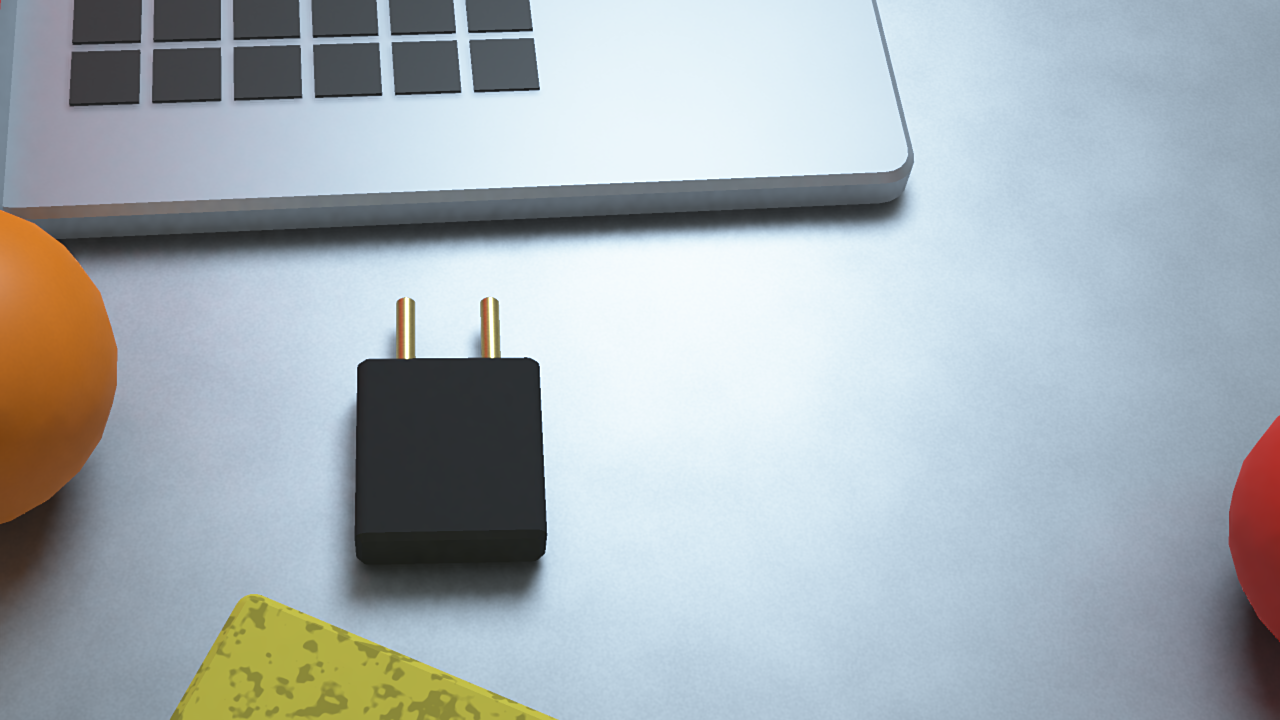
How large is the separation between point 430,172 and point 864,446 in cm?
12.0

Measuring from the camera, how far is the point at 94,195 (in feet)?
1.41

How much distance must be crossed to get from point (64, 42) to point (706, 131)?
0.16 meters

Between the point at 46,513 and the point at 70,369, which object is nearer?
the point at 70,369

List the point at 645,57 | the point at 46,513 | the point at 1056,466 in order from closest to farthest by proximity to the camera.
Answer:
1. the point at 46,513
2. the point at 1056,466
3. the point at 645,57

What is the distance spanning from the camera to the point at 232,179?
434mm

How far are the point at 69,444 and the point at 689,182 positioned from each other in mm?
158

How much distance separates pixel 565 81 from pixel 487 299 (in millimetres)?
65

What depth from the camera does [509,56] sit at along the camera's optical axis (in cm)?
46.0

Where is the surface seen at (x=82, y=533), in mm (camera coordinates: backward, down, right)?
(-397, 37, -118)

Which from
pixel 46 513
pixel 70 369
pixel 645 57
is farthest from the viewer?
pixel 645 57

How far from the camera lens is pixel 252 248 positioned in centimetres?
43.9

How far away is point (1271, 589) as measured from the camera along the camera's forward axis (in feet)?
1.25

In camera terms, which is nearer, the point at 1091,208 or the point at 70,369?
the point at 70,369

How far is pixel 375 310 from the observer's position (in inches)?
17.04

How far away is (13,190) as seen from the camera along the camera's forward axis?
0.43 metres

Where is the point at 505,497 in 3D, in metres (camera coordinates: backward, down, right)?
(-0.395, 0.029, -0.028)

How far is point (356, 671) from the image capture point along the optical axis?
1.128ft

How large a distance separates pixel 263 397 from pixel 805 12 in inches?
6.69

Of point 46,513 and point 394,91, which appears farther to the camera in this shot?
point 394,91

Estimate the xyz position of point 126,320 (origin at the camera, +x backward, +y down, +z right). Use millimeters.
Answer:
(-425, -9, -117)

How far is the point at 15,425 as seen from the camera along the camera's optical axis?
356mm

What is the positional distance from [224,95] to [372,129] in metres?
0.04
